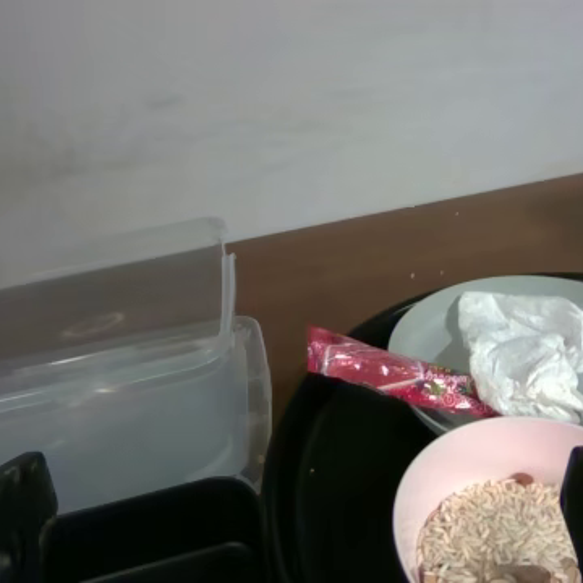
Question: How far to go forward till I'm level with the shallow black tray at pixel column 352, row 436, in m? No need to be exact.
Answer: approximately 0.19 meters

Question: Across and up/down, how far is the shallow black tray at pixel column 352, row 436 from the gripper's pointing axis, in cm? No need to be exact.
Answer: right 2 centimeters, then down 15 centimeters

